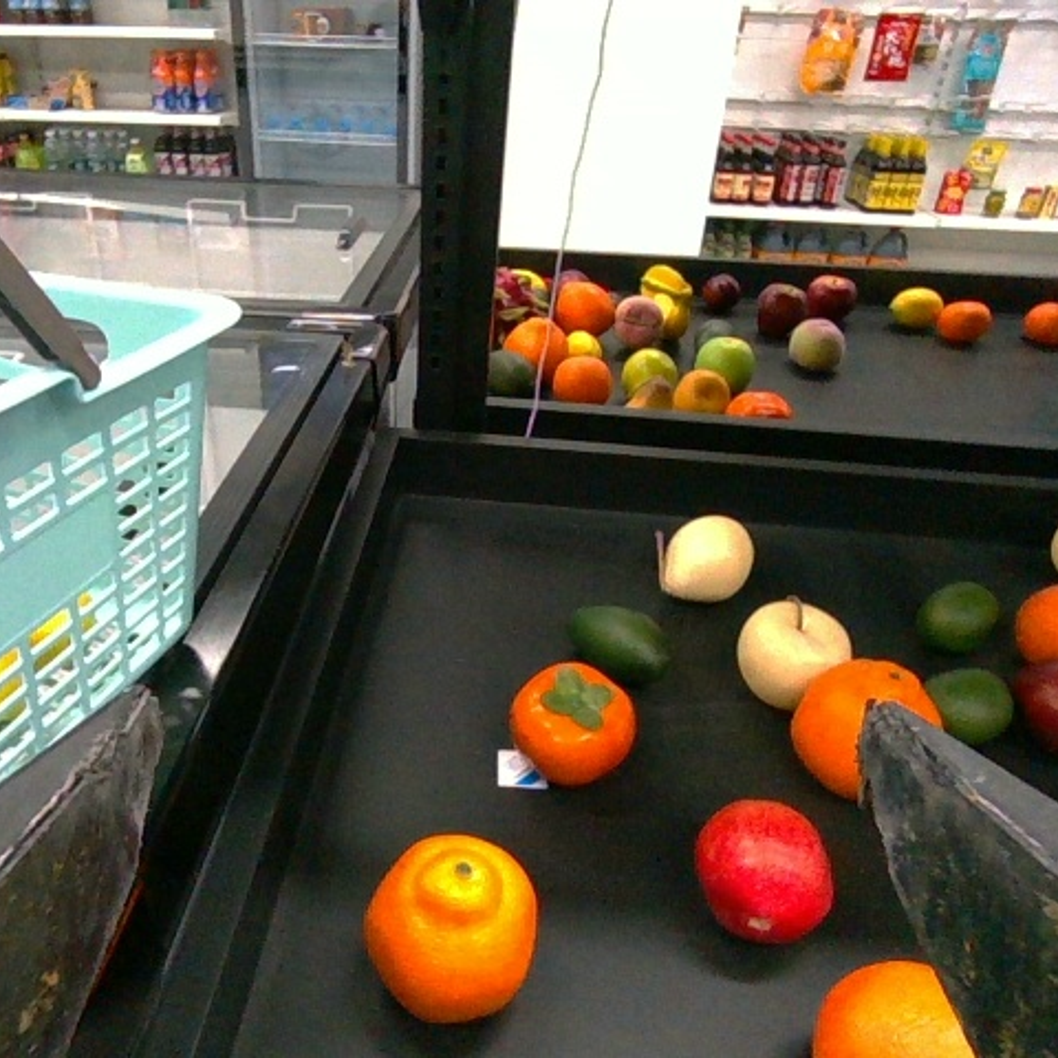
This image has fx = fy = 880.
The width of the persimmon is 0.09 metres.
Between the lemon and the persimmon, the more distant from the lens is the lemon.
The actual distance between the orange at (450,924) and the persimmon at (571,724) is close to 0.19 metres.
From where the picture was taken, the orange is about 0.45 metres away.
